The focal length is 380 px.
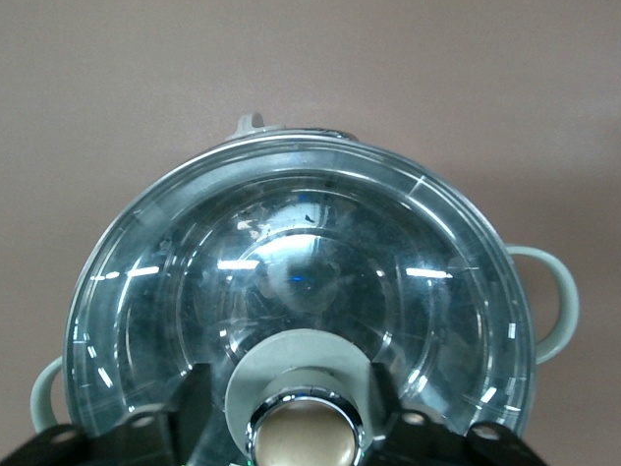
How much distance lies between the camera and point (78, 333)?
0.613 feet

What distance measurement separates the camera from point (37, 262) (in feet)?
1.071

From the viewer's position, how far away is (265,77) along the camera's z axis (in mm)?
308

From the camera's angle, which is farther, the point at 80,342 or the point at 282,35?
the point at 282,35

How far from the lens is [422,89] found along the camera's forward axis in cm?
31.2

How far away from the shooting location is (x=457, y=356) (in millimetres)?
201

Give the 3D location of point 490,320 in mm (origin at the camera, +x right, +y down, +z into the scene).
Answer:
(93, 45, 195)

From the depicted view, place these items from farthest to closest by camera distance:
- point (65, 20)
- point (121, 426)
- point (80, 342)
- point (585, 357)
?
point (585, 357)
point (65, 20)
point (80, 342)
point (121, 426)

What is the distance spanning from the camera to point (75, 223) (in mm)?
322

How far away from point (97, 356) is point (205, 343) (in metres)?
0.053

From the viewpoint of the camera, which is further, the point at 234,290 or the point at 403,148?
the point at 403,148

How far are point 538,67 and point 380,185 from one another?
231 millimetres

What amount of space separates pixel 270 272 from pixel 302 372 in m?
0.057

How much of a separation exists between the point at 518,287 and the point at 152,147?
284 mm

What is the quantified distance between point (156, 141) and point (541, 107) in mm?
322

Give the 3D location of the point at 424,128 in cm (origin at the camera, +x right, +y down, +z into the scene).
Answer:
(9.5, -8.7, 31.6)

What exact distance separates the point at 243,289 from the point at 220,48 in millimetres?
209

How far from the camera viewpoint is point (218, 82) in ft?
1.011

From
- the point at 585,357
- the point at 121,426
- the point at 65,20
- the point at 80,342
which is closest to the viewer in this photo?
the point at 121,426

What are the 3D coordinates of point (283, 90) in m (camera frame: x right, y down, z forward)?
(-0.022, -0.115, 0.309)

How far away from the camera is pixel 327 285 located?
7.86 inches

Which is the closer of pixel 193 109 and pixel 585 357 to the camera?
pixel 193 109

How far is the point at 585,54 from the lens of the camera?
30.9 cm
